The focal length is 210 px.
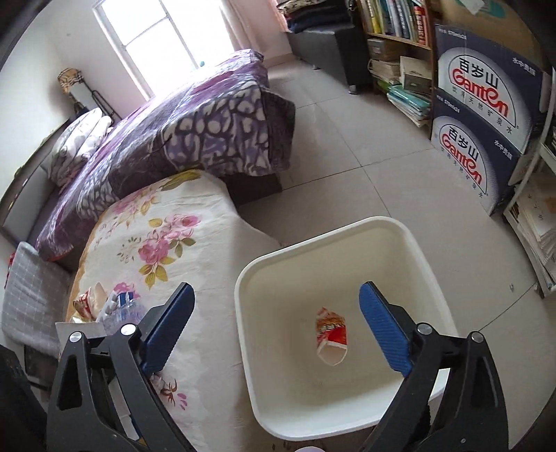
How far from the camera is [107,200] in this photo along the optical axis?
22.28 inches

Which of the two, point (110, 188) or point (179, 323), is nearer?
point (179, 323)

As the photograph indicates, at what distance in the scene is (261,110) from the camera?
467 mm

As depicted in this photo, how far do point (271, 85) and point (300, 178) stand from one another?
3.890 feet

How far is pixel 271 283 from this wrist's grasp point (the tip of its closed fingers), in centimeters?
15.7

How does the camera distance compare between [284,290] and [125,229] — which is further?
[125,229]

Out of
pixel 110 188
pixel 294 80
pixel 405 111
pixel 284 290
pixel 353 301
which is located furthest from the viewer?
pixel 294 80

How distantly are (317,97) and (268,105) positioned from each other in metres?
0.777

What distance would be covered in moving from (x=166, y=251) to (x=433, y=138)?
879 mm

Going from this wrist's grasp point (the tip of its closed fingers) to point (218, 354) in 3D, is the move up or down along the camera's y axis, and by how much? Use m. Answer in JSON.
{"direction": "down", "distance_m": 0.114}

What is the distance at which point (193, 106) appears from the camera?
49.7cm

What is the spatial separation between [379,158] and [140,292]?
766 mm

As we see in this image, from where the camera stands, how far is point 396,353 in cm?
6.5

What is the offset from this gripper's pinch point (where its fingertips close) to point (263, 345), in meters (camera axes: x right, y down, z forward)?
(-0.019, 0.112, 0.111)

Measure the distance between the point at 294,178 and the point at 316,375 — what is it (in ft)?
1.939

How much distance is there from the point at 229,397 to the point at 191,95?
0.803 m

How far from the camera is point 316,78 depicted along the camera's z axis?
1265 millimetres

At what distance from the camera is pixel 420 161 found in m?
0.588

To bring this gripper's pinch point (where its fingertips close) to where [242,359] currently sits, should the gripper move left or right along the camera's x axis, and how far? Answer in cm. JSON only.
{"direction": "left", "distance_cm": 4.0}

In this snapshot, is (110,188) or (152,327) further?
(110,188)

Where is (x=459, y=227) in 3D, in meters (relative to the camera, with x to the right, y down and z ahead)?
(0.494, 0.002, 0.429)

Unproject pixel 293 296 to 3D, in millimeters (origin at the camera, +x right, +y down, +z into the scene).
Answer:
(24, 110, 329)

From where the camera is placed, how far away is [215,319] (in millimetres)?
241

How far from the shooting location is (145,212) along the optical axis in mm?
426

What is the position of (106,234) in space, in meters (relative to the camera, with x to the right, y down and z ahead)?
(-0.467, 0.020, 0.447)

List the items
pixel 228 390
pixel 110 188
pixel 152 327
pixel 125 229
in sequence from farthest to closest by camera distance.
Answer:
1. pixel 110 188
2. pixel 125 229
3. pixel 228 390
4. pixel 152 327

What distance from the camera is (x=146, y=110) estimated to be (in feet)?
3.213
